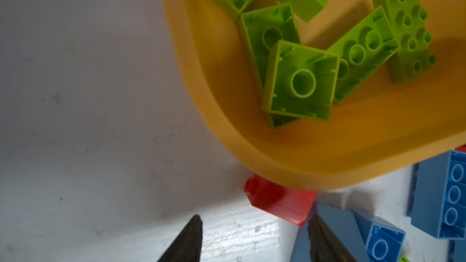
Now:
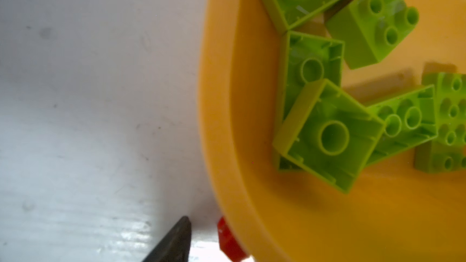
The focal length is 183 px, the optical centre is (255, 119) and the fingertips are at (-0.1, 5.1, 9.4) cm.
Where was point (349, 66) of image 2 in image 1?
[304, 20]
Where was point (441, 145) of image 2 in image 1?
[406, 53]
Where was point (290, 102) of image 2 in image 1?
[264, 70]
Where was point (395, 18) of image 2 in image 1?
out of view
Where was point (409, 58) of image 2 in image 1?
out of view
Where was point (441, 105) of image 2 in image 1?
[396, 19]
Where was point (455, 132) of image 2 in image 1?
[415, 37]
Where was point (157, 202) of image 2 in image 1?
[191, 192]
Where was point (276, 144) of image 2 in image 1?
[263, 107]
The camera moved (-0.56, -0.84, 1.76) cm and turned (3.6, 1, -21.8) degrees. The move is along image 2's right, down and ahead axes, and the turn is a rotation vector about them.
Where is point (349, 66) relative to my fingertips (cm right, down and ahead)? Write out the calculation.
Same point in image 1: (304, 20)
Lens distortion: small, but non-square pixels can throw off triangulation
Depth by eye ~ 11.0 cm
Right of the camera ~ 5.7 cm
Down from the camera ~ -3.0 cm
From the fingertips = (right, down, depth) - fingertips = (5.7, -3.0, 11.0) - (-0.1, 5.1, 9.4) = (5.8, -8.1, 1.6) cm
Between the fingers? no
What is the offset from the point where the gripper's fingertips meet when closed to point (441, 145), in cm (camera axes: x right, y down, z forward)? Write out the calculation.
Same point in image 1: (406, 53)
Lens distortion: small
Without the rotation = (406, 53) rotated by (-3.6, -1, 21.8) degrees = (410, 124)
Parallax in x = 410 - 441 = -31 px
Pixels from centre = 410 - 255 = 155 px
Depth = (focal length * move right - pixels from centre * move ahead) / parallax = (183 * (-0.56) - 155 * 1.76) / (-31) = (-102.48 - 272.8) / (-31) = -375.28 / (-31) = 12.1 cm
Right of the camera ~ 12.4 cm
Down from the camera ~ 1.6 cm
From the fingertips = (right, down, depth) - fingertips = (12.4, 1.6, 12.1) - (-0.1, 5.1, 9.4) = (12.5, -3.5, 2.7) cm
Between the fingers? no
